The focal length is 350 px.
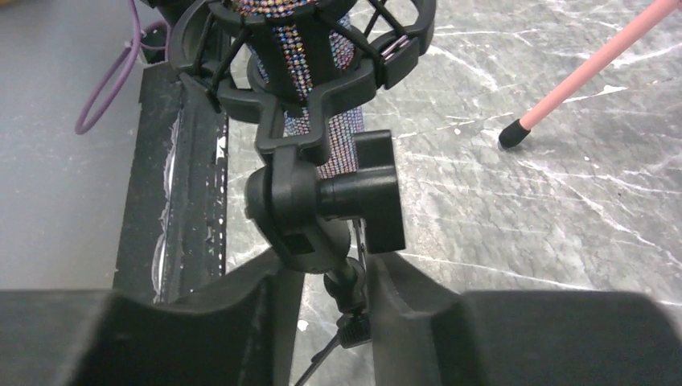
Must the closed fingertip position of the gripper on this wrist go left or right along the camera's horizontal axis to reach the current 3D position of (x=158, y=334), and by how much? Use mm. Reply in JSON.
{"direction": "left", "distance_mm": 16}

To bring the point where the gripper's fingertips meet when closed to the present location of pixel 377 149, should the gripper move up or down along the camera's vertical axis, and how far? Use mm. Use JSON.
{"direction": "up", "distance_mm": 29}

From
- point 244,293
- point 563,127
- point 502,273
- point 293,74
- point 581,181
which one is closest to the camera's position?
point 244,293

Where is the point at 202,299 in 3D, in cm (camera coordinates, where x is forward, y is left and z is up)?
(7.2, 3.0, -2.2)

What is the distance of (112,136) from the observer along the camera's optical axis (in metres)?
0.44

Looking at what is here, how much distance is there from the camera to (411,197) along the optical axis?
0.34 meters

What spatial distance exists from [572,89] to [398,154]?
0.16m

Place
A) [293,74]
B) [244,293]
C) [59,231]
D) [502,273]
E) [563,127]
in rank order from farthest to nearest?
[59,231], [563,127], [502,273], [293,74], [244,293]

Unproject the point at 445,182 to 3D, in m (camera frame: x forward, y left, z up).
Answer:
(0.342, -0.096, 0.008)

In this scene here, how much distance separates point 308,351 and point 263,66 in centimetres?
25.7

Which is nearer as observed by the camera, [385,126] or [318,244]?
[318,244]

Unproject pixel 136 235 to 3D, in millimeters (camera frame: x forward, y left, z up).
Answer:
(371, 226, -47)

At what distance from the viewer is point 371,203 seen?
81mm

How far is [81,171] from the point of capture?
0.43 meters

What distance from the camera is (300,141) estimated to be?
0.09m

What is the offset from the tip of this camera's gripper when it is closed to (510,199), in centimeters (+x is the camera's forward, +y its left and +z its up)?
(17.4, -15.7, 1.1)

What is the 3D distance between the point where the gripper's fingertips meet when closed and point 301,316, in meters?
0.19

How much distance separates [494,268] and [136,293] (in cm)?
33.9

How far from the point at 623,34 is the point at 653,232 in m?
0.16

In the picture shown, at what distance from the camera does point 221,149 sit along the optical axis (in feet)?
1.34

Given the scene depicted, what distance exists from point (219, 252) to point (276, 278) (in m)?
0.28

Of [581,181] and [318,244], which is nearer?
[318,244]

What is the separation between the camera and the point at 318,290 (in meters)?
0.32

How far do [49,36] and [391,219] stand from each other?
751 mm

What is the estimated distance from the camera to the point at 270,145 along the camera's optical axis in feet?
0.29

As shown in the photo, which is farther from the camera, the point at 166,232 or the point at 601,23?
the point at 601,23

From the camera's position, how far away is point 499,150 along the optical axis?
34.7 cm
